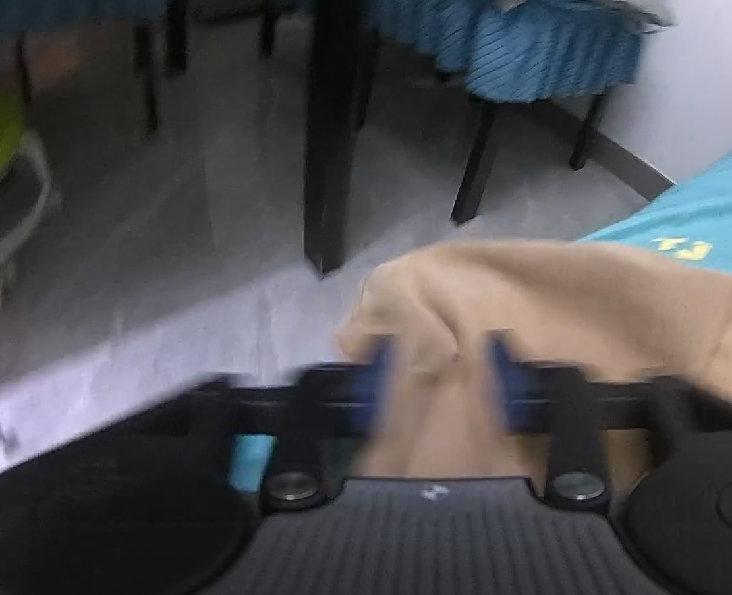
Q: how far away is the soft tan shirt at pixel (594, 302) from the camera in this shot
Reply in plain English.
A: Its depth is about 0.142 metres.
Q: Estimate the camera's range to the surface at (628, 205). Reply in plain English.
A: Approximately 0.878 metres.
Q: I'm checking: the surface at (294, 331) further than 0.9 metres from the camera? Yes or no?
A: No
